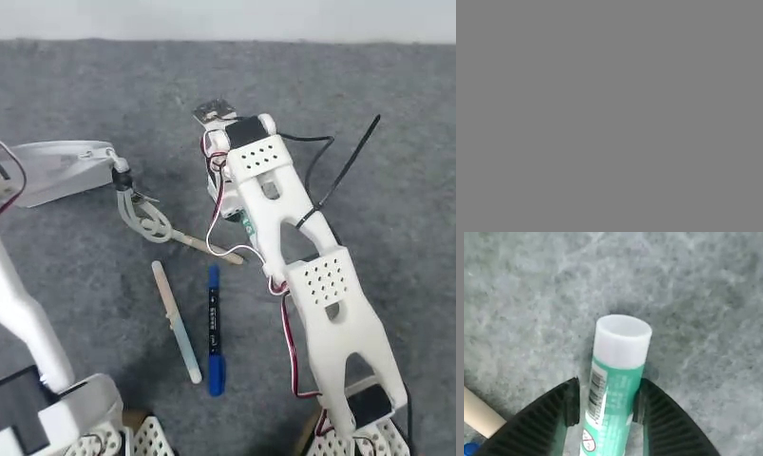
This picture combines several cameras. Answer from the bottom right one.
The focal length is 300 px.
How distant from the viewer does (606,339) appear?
98 millimetres

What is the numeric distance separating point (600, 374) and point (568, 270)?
40 mm

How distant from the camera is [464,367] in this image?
4.90 inches

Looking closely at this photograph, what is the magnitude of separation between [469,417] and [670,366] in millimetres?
88

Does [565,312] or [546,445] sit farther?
[565,312]

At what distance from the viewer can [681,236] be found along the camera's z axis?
10.3 centimetres

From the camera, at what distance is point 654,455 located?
0.291 feet

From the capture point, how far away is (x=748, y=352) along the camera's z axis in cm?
12.3

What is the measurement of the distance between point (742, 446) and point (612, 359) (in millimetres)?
88

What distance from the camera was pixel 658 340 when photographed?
12.0 cm

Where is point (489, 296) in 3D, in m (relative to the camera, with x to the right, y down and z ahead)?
(-0.047, -0.018, 0.112)

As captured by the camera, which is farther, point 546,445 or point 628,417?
point 628,417

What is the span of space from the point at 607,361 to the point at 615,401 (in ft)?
0.06

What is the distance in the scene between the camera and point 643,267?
108 millimetres

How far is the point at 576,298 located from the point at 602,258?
0.02 meters

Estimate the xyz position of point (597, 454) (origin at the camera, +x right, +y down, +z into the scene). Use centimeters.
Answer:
(-0.6, 4.5, 12.3)

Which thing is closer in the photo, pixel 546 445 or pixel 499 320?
pixel 546 445

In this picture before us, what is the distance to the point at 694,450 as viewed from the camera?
90 millimetres

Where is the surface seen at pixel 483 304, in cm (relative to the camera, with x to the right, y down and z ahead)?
(-5.0, -1.5, 11.3)

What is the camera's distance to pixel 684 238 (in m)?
0.10
